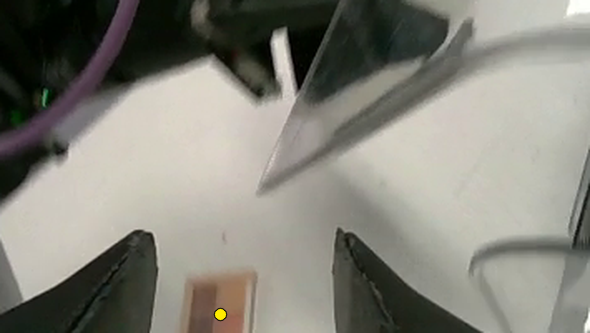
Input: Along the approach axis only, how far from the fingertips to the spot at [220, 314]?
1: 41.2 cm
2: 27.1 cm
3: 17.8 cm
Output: 3
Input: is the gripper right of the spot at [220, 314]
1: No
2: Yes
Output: 2
